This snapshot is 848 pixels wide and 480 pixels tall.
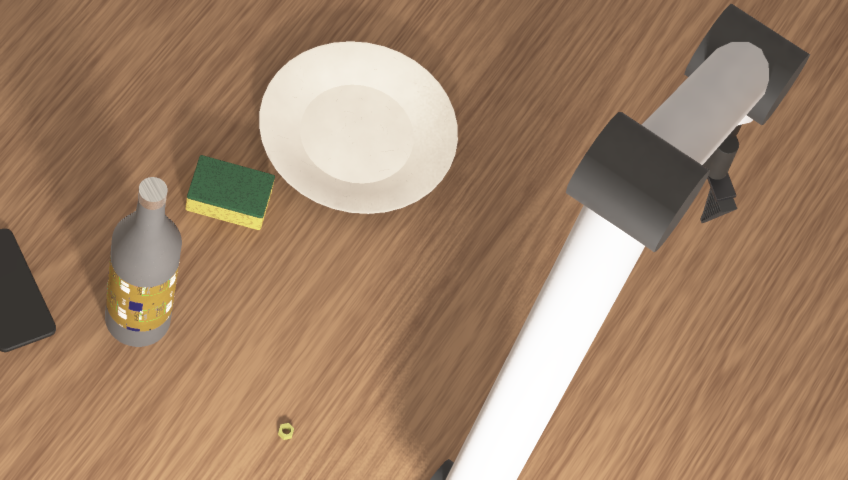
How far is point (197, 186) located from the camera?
280.2cm

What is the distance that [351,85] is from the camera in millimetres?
2940

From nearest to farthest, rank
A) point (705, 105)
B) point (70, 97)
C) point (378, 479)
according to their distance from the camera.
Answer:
1. point (705, 105)
2. point (378, 479)
3. point (70, 97)

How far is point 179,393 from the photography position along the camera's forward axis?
2711 millimetres

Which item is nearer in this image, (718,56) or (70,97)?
(718,56)

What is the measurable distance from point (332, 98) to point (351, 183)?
0.12 metres

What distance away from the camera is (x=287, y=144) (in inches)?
113.29

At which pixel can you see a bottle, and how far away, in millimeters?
(143, 269), 2566 millimeters

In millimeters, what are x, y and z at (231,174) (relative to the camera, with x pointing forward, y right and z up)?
(2817, -228, 78)

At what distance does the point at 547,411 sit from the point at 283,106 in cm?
71.5

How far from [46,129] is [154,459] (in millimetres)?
445

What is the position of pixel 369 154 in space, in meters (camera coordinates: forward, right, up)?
(2.897, -0.066, 0.104)

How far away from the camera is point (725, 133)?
2223 millimetres

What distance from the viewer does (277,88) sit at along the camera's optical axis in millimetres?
2904

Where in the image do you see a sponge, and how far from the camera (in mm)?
(230, 192), 2806 mm

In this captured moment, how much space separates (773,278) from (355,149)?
53.5cm

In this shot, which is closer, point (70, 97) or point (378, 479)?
point (378, 479)

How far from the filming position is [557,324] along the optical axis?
87.24 inches

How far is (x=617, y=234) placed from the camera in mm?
2095
